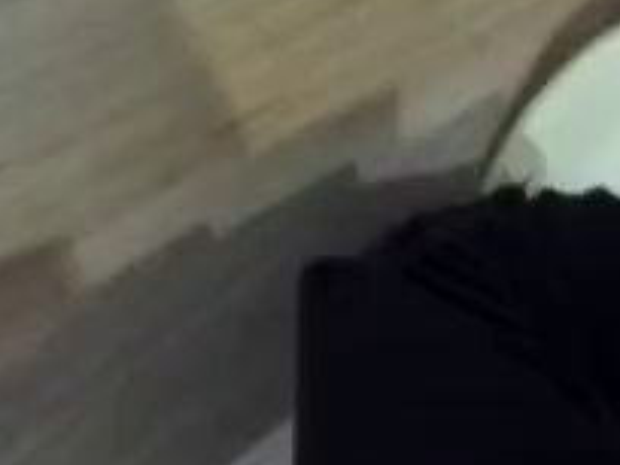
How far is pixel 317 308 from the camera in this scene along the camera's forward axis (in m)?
0.160

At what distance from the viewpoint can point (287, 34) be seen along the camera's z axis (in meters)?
0.162

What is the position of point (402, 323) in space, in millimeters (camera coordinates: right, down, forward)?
(13, 12, 156)

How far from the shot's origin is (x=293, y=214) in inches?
6.91

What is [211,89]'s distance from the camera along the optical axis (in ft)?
0.508

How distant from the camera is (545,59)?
0.200m

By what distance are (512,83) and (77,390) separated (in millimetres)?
97

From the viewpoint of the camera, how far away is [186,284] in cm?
16.4

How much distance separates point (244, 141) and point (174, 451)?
0.049 metres

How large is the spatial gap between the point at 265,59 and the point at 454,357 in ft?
0.164

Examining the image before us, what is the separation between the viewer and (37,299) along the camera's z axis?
0.478 feet

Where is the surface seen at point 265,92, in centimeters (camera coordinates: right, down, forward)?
(-0.7, -2.1, 16.3)

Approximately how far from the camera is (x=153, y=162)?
0.498 ft

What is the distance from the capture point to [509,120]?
204mm

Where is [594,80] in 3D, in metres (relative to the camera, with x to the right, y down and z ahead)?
(0.054, -0.029, 0.209)
